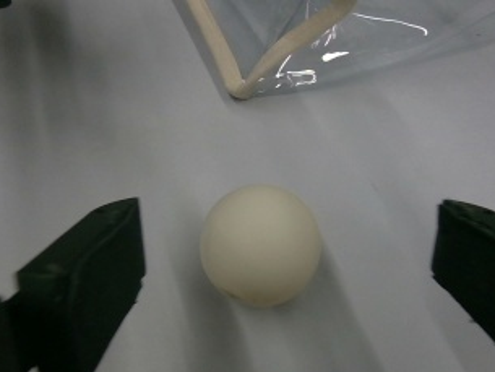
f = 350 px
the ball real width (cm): 3.8
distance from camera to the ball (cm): 10.1
